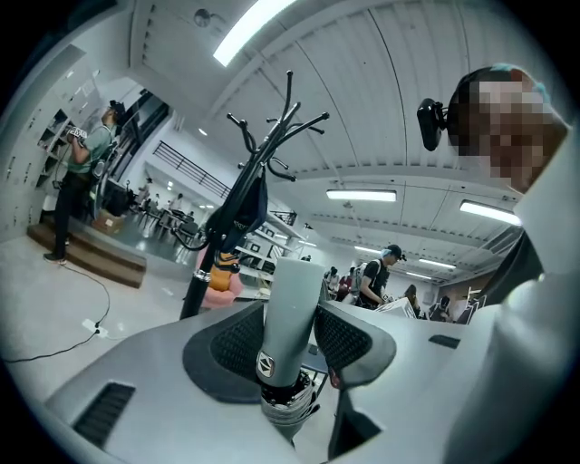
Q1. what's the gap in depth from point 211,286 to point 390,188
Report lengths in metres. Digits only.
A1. 0.48

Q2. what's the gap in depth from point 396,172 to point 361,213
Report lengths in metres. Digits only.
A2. 1.64

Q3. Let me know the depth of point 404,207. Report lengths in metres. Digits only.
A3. 2.19

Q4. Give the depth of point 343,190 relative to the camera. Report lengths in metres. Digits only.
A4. 2.14

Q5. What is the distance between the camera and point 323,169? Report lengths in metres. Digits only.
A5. 2.30

